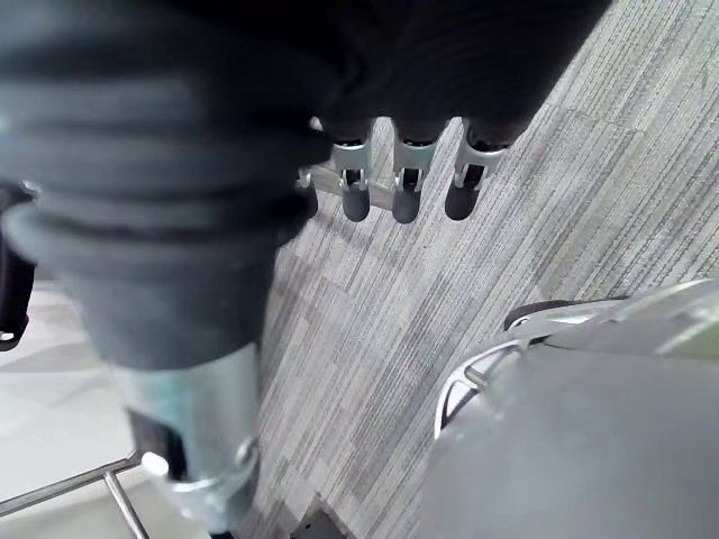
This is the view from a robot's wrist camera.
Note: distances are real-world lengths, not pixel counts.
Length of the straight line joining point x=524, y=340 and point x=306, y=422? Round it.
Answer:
A straight line from point x=524, y=340 to point x=306, y=422 would be 0.75 m long.
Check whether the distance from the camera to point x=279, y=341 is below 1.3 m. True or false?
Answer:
true
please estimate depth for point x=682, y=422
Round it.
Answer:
The distance from the camera to point x=682, y=422 is 0.08 m.
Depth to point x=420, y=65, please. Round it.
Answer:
From where the picture was taken, point x=420, y=65 is about 0.06 m away.
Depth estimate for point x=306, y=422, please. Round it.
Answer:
Point x=306, y=422 is at a depth of 0.82 m.
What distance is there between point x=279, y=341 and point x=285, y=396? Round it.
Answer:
Between point x=279, y=341 and point x=285, y=396, the distance is 0.14 m.
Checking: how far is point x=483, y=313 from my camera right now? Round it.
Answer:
Point x=483, y=313 is at a depth of 0.60 m.
